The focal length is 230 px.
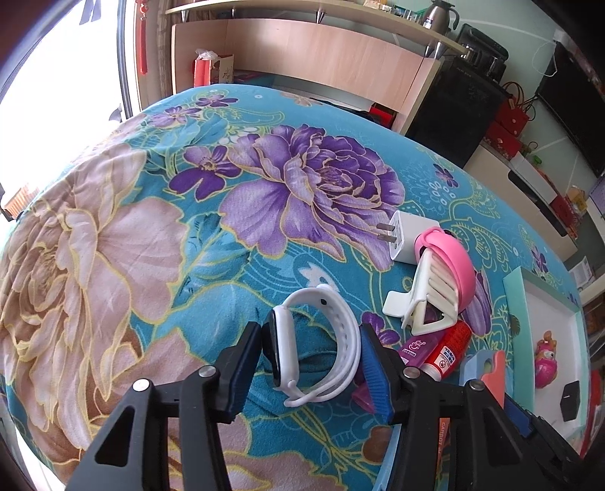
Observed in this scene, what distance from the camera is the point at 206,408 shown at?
57 mm

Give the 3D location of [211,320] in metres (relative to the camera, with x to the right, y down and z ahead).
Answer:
(-0.057, 0.032, 0.127)

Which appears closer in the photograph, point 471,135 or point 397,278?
point 397,278

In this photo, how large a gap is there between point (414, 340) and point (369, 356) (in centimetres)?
5.9

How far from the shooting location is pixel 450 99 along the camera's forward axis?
2.401 ft

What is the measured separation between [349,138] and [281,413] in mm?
307

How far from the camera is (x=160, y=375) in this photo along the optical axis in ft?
0.34

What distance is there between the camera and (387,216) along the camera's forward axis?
0.687 feet

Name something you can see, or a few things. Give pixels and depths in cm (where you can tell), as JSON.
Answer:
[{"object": "small black box", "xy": [569, 395]}, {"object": "white smartwatch", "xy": [314, 351], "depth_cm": 13.1}]

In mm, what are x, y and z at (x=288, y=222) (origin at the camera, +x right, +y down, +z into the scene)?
(-14, -34, 178)

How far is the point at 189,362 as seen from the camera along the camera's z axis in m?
0.11

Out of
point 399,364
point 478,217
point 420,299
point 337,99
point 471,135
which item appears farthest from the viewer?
point 337,99

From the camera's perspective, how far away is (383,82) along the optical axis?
925mm

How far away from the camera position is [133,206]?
0.504 feet

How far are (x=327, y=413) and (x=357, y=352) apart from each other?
0.04m

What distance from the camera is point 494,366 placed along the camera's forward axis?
11.0 centimetres

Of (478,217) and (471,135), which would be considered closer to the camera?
(478,217)

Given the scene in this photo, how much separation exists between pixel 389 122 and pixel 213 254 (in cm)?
137.2
